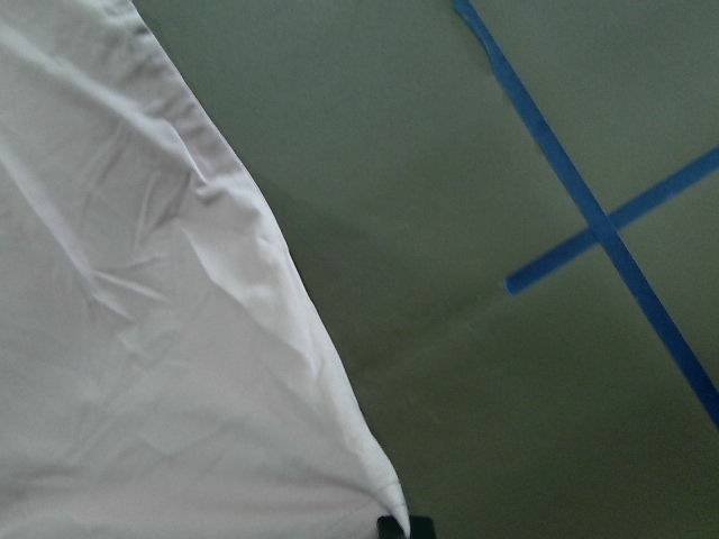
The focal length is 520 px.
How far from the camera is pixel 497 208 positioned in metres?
0.279

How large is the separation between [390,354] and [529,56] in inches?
7.01

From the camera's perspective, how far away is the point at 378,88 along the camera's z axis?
0.286m

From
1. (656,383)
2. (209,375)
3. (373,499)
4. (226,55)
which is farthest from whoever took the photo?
(226,55)

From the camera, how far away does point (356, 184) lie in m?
0.284

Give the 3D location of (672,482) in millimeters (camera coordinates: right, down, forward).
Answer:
(161, 111, 267)

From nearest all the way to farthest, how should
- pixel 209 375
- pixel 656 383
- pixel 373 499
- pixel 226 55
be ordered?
pixel 373 499 → pixel 209 375 → pixel 656 383 → pixel 226 55

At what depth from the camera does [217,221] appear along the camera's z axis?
26.5 centimetres

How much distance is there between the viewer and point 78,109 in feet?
0.941

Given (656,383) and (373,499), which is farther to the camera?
(656,383)

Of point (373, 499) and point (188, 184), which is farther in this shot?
point (188, 184)

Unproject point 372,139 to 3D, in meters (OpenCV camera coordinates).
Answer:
(0.006, -0.070, 0.285)

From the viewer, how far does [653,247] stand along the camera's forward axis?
27.3 cm

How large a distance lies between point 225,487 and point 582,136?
0.251 m

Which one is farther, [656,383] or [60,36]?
[60,36]

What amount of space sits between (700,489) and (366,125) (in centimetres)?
25.9

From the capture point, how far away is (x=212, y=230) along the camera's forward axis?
0.867ft

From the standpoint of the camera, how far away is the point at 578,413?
10.73 inches

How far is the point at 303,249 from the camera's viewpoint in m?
0.285

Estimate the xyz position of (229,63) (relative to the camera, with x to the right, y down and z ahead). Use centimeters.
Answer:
(-7.4, -11.5, 29.1)

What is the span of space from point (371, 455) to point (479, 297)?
0.361 ft

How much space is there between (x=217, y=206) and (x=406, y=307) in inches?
4.41

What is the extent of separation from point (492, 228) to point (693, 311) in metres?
0.112
